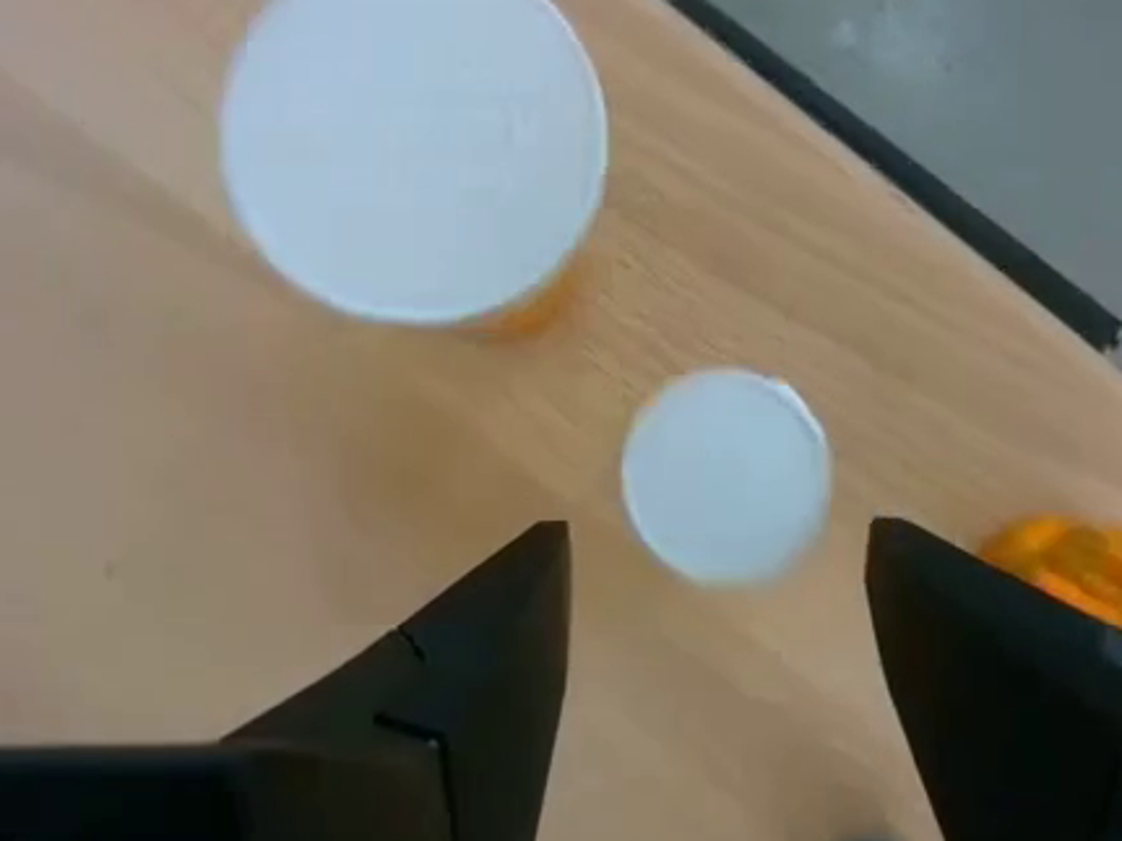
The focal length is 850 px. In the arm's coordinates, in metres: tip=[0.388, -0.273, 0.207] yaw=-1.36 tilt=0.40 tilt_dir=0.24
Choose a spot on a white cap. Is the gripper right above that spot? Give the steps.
White cap: pixel (725, 451)
Going straight down, the gripper lands at: (738, 568)
Gap right in the picture ≈ -0.002 m
Gap up in the picture ≈ 0.016 m
Picture right, in the arm's axes = (cos(yaw), sin(yaw)) = (cos(-1.36), sin(-1.36)) = (0.209, -0.978)
Picture up, in the arm's axes = (-sin(yaw), cos(yaw)) = (0.978, 0.209)
Move = gap right × picture right + gap up × picture up = -0.002 × (0.209, -0.978) + 0.016 × (0.978, 0.209) = (0.015, 0.005) m
Goal = tip + move = (0.388, -0.273) + (0.015, 0.005) = (0.403, -0.268) m
Length of the move = √(0.015² + 0.005²) = 0.016 m
Lined up (within 0.02 m)? 0.016 < 0.02, so yes
